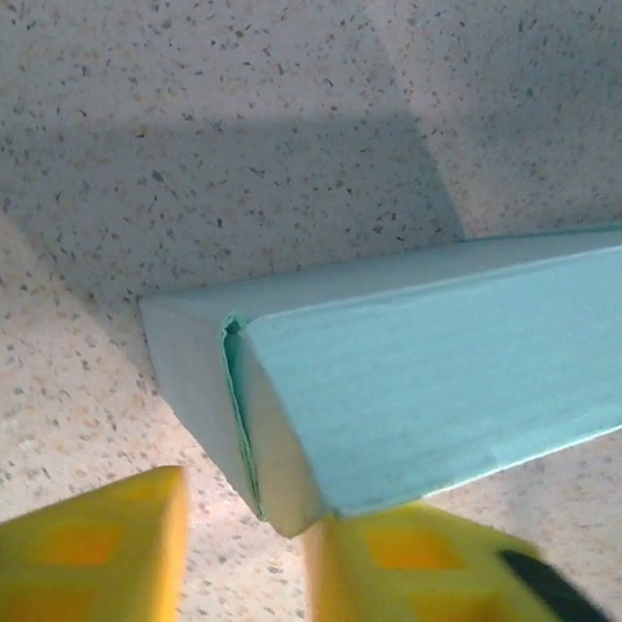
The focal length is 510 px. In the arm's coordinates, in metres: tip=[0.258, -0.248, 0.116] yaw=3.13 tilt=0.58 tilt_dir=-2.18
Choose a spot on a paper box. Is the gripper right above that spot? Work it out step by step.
Paper box: at (347, 389)
Spot straight below the gripper: (228, 480)
Gap right in the picture ≈ 0.013 m
Gap up in the picture ≈ 0.021 m
Picture right, in the arm's axes = (cos(yaw), sin(yaw)) = (cos(3.13), sin(3.13)) = (-1.000, 0.012)
Picture up, in the arm's axes = (-sin(yaw), cos(yaw)) = (-0.012, -1.000)
Move = gap right * picture right + gap up * picture up = 0.013 * (-1.000, 0.012) + 0.021 * (-0.012, -1.000) = (-0.013, -0.021) m
Target = tip + move = (0.258, -0.248) + (-0.013, -0.021) = (0.245, -0.269) m
Distance to move = sqrt((-0.013)^2 + (-0.021)^2) = 0.025 m
Lined up (within 0.02 m)? 0.025 >= 0.02, so no
